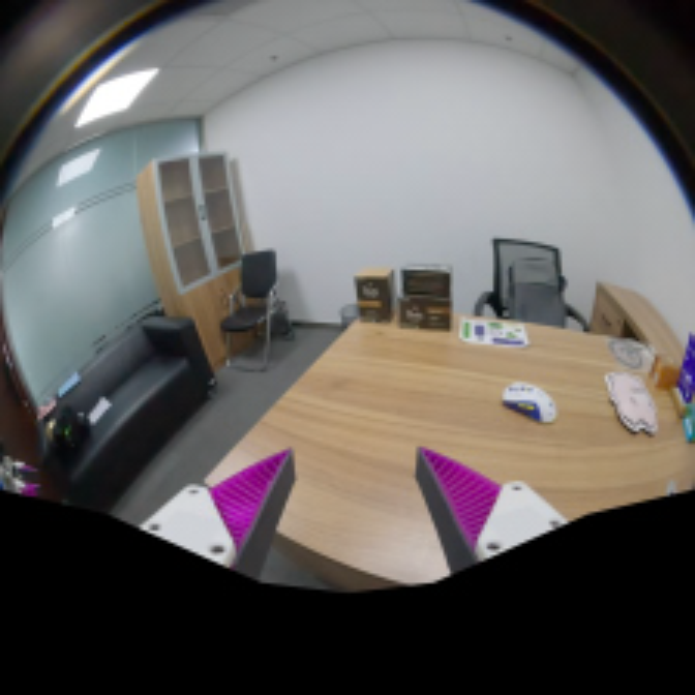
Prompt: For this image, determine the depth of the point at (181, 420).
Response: 1.49 meters.

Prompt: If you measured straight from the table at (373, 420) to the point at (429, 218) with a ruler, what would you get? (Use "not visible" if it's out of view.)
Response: 1.68 meters.

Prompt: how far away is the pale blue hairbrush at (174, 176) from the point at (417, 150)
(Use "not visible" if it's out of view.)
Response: not visible

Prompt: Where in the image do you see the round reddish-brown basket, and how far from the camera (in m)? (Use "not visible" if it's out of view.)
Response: not visible

